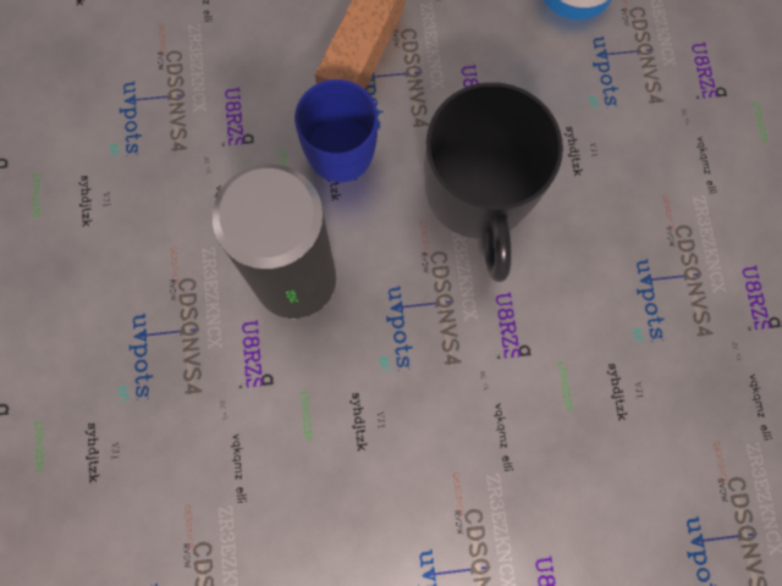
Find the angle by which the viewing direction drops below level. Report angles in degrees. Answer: 77 deg.
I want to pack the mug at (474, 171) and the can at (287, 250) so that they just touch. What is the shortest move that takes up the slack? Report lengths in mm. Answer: 70mm.
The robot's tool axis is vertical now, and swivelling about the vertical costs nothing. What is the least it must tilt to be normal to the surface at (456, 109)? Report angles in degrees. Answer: 88 deg.
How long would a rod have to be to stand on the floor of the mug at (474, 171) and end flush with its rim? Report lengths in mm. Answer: 61mm.
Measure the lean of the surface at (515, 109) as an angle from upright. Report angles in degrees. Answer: 2 deg.
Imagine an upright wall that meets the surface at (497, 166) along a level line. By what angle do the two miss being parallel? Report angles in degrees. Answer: 90 deg.
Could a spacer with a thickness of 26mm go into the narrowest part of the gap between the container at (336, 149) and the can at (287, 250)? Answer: Yes.
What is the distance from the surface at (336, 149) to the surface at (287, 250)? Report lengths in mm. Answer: 166mm.
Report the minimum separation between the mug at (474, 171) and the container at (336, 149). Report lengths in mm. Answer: 31mm.
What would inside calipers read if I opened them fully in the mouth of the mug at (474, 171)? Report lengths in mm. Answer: 75mm.
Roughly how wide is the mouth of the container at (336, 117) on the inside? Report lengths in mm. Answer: 47mm.
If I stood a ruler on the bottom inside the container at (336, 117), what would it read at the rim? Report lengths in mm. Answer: 45mm.
